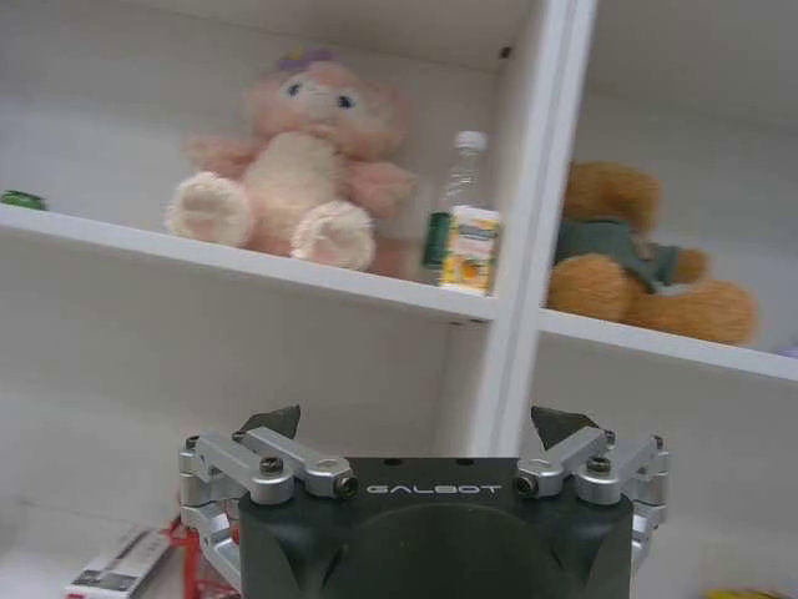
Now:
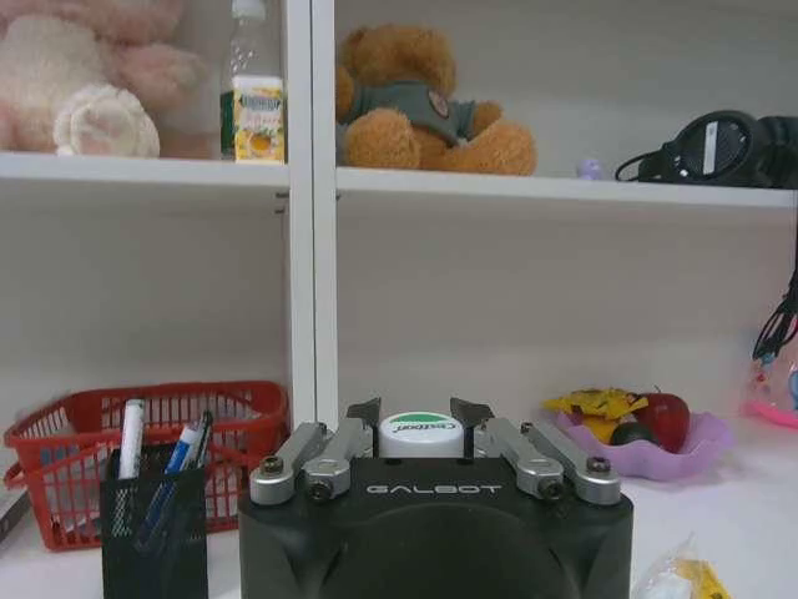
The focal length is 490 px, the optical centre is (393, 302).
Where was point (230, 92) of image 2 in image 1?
[443, 214]
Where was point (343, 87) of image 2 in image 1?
hidden
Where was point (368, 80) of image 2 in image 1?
[569, 213]
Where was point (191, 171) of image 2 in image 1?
[405, 291]
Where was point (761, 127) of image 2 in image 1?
out of view
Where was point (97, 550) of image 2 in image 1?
out of view
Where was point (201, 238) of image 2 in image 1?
[374, 333]
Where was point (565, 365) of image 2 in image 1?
[739, 551]
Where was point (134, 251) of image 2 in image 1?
[313, 333]
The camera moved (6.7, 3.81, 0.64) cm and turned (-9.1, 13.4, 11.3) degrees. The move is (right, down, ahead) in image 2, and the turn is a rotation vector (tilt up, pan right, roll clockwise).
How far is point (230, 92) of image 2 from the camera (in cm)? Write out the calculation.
Match in image 1: (443, 214)
Lens distortion: small
Without the rotation = (443, 214) rotated by (9.1, -13.4, -11.3) degrees = (301, 133)
Shift in x = 301 - 230 = 71 px
Pixels from centre = 301 - 393 = -92 px
Depth = (focal length * move right - pixels from centre * move ahead) / shift = (490 * 6.7 - (-92) * 0.64) / 71 = (3283 - (-58.88)) / 71 = 3341.88 / 71 = 47.1 cm
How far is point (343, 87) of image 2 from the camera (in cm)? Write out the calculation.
Match in image 1: hidden, so can't triangulate
Depth by eye: about 53.5 cm
